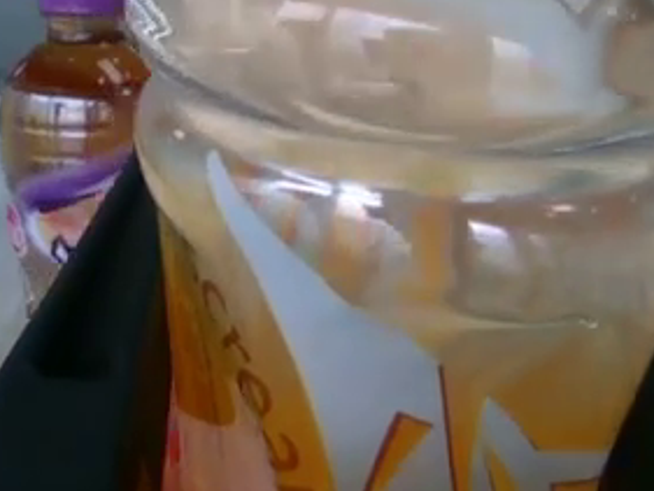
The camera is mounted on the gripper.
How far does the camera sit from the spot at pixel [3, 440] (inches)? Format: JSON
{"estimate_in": 2.8}
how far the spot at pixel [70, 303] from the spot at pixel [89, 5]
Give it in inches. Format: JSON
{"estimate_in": 7.1}
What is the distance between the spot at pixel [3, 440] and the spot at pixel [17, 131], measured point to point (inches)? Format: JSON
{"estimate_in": 7.6}
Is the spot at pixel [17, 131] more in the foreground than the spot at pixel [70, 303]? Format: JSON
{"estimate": false}
